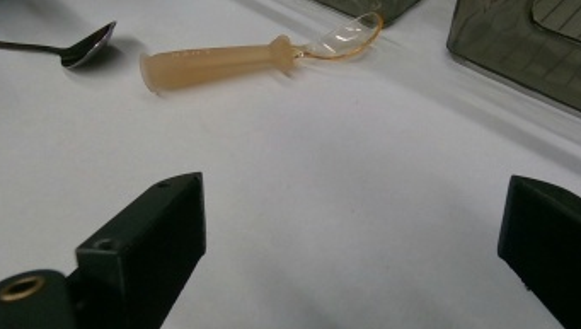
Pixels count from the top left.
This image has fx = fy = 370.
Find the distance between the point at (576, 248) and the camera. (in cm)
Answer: The point at (576, 248) sits about 7 cm away.
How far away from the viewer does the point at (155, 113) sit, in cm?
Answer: Maybe 20 cm.
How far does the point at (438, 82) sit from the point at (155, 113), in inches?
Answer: Somewhere around 6 in.
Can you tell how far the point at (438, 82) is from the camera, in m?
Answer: Around 0.18 m.
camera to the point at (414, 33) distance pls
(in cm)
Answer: Depth: 21 cm.
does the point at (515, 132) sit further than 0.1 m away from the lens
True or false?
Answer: True.
